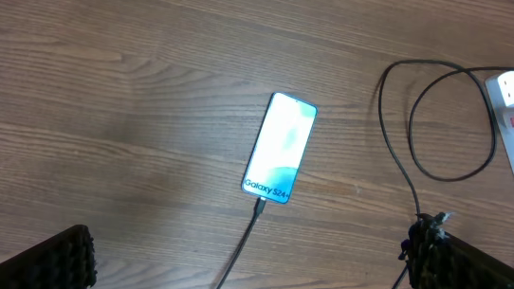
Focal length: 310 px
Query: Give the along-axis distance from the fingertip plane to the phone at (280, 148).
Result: 336 mm.
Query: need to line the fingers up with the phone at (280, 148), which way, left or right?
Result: Right.
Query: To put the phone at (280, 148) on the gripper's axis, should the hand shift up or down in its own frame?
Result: Down.
